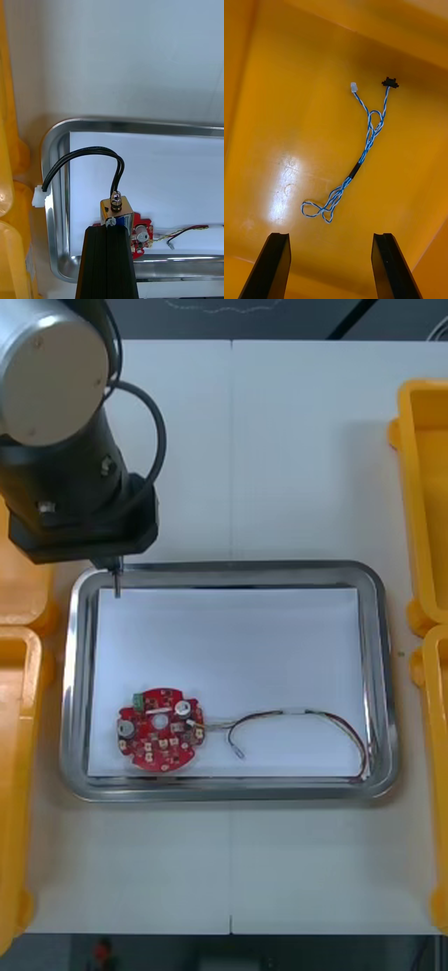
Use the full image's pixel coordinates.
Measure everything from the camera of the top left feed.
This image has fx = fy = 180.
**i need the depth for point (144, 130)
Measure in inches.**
Approx. 7.0 in.

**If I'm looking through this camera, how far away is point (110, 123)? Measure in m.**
Approx. 0.172 m.

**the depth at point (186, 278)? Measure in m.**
Approx. 0.288 m.

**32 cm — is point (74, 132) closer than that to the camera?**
Yes.

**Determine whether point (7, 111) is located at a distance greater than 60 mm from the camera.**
Yes.

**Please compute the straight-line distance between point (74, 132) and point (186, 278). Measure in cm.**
Approx. 29.0 cm.

